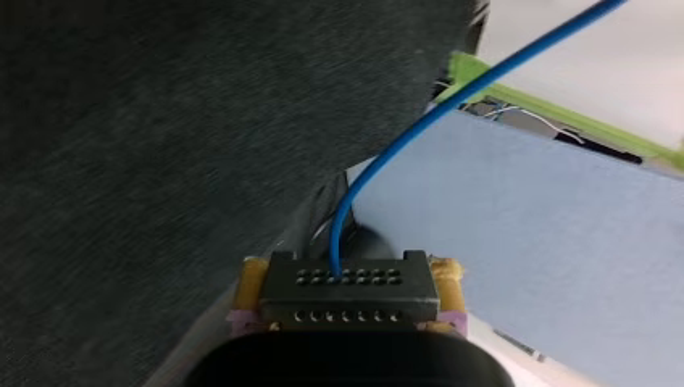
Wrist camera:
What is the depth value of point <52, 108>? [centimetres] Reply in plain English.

The z-distance from the camera to point <52, 108> is 34.2 centimeters.

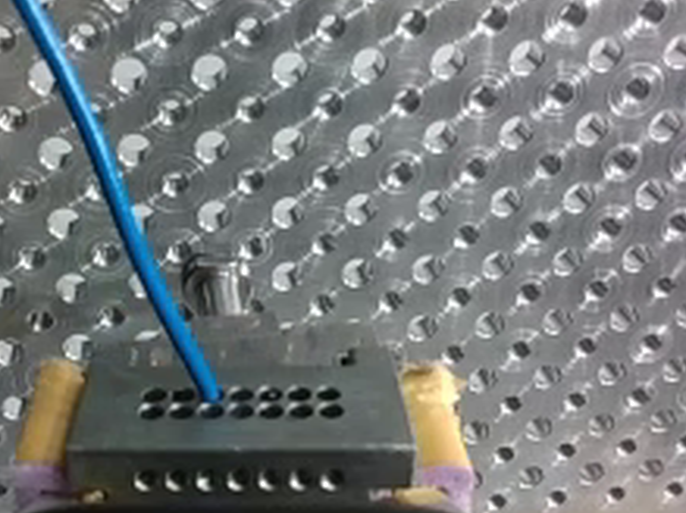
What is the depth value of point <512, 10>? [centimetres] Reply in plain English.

The z-distance from the camera to point <512, 10> is 23.7 centimeters.

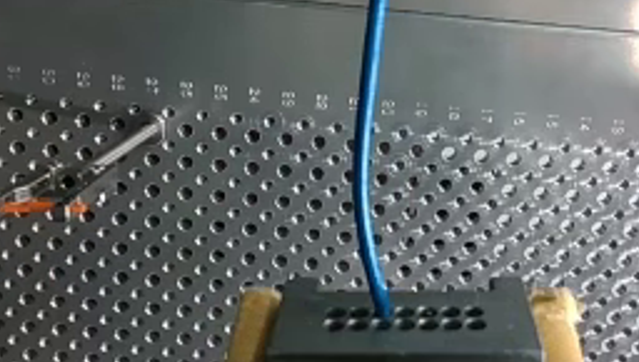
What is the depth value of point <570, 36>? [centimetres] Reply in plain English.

The z-distance from the camera to point <570, 36> is 42.8 centimeters.

